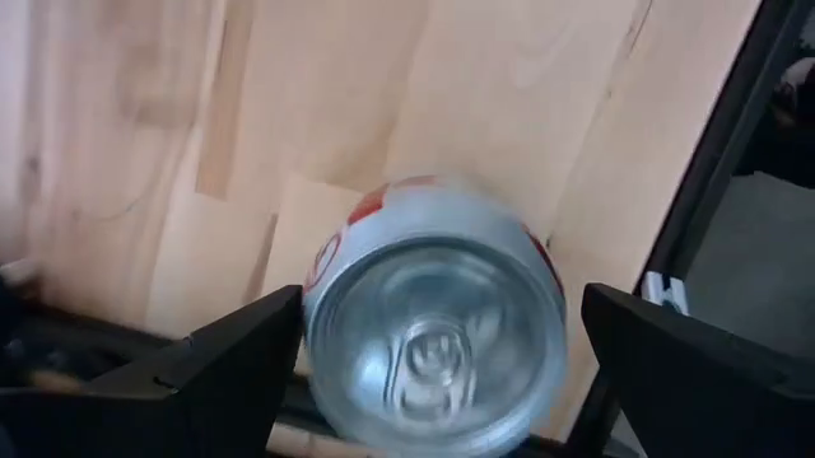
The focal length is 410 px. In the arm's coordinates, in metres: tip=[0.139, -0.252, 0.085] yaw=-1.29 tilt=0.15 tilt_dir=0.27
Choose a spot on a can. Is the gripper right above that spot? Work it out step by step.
Can: at (434, 337)
Going straight down, the gripper lands at: (448, 304)
Error right in the image: about -0.005 m
Error up in the image: about 0.000 m
Image right, in the arm's axes = (cos(yaw), sin(yaw)) = (cos(-1.29), sin(-1.29)) = (0.277, -0.961)
Image up, in the arm's axes = (-sin(yaw), cos(yaw)) = (0.961, 0.277)
Move = error right * image right + error up * image up = -0.005 * (0.277, -0.961) + 0.000 * (0.961, 0.277) = (-0.001, 0.005) m
Target = tip + move = (0.139, -0.252) + (-0.001, 0.005) = (0.138, -0.247) m
Length of the move = sqrt((-0.001)^2 + 0.005^2) = 0.005 m
Lined up (within 0.02 m)? 0.005 < 0.02, so yes
